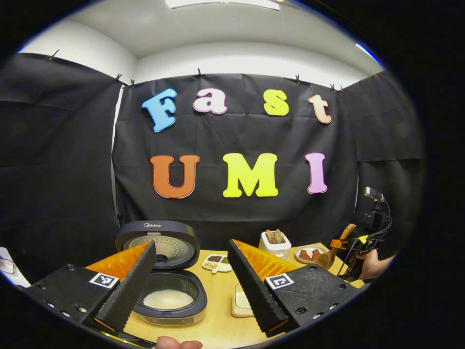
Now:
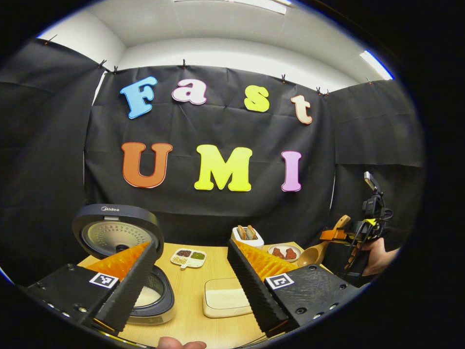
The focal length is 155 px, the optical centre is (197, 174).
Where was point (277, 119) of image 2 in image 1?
[298, 121]
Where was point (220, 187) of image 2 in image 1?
[248, 193]
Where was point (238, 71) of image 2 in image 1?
[253, 76]
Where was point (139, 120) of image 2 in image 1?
[165, 134]
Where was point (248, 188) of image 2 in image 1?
[275, 192]
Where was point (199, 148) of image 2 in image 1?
[225, 157]
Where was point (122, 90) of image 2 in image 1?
[143, 104]
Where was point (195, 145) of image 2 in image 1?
[221, 155]
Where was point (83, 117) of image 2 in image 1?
[109, 133]
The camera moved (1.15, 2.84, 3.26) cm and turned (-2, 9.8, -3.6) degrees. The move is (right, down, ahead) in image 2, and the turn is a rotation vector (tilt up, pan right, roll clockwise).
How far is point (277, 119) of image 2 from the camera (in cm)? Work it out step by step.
Match in image 1: (298, 121)
Lens distortion: too large to triangulate
Depth: about 83.9 cm
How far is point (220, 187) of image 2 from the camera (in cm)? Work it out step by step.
Match in image 1: (248, 193)
Lens distortion: small
Corrected for the turn = (248, 193) rotated by (2, -9.8, 3.6) degrees = (219, 189)
Disparity in y = 189 - 187 = 2 px, too small to triangulate
Depth: about 86.5 cm
